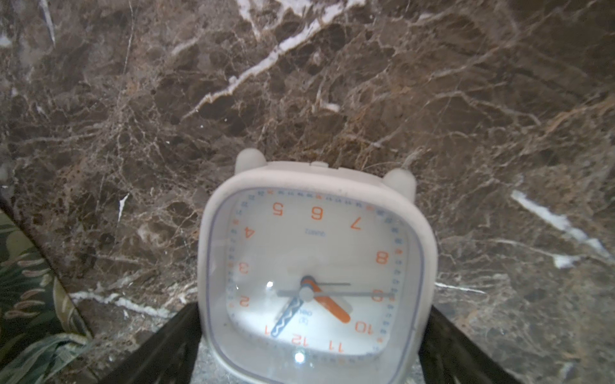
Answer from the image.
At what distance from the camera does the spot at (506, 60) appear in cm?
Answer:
10.8 cm.
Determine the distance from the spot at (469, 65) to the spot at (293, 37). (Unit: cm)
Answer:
9.3 cm.
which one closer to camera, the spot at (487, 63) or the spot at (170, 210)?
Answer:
The spot at (487, 63).
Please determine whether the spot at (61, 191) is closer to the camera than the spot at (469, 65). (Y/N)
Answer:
N.
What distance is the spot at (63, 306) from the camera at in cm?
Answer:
14.3 cm.
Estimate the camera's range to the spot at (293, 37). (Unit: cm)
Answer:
11.9 cm.
